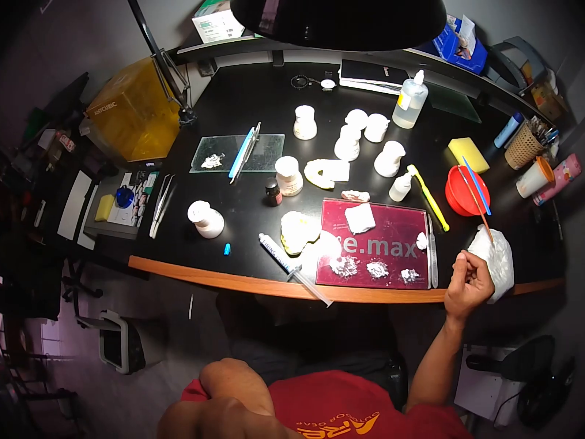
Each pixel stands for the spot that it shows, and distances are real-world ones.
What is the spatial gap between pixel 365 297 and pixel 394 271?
6.4 centimetres

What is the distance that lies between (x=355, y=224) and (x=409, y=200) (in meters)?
0.138

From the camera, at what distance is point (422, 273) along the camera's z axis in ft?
1.072

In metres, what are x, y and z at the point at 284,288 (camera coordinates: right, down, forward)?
(-0.013, 0.106, 0.338)

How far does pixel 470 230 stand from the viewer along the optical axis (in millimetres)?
354

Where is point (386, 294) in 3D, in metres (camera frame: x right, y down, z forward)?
(0.147, 0.118, 0.317)

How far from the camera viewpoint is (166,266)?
352 millimetres

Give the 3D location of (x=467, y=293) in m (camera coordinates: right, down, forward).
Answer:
(0.265, 0.111, 0.249)

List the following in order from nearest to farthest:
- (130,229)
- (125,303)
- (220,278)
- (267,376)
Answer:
(220,278) < (267,376) < (130,229) < (125,303)

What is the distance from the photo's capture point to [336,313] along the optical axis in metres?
0.543

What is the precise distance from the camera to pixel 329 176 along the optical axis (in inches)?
16.11

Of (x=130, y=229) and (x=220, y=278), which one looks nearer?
(x=220, y=278)

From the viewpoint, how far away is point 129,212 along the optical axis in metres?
0.630

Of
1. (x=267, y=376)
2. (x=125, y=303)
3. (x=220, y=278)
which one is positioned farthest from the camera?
(x=125, y=303)

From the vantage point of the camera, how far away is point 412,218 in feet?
1.192

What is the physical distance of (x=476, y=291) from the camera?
23.9cm

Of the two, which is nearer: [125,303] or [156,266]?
[156,266]

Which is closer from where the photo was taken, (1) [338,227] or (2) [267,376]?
(1) [338,227]

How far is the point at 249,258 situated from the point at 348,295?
170 millimetres

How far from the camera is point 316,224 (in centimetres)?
36.8

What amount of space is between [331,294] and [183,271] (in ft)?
0.832

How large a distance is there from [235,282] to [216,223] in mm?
104

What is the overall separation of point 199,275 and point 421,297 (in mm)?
376
